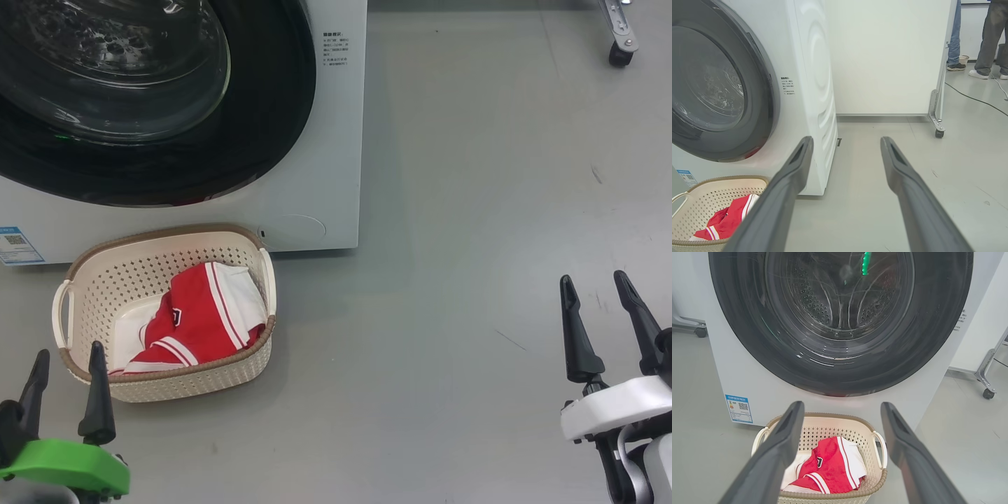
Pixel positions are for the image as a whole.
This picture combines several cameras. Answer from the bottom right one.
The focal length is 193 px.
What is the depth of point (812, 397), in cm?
54.0
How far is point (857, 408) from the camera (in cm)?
56.2
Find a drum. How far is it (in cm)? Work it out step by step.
Position in the image: (808, 302)
Endpoints: (771, 288), (906, 290)
Apparent size = √((906 − 771)² + (290 − 288)²) = 135 px
True size ≈ 27.7 cm
Distance = focal length × true size / apparent size = 193 × 27.7 / 135 = 39.6 cm
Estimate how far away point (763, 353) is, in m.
0.44
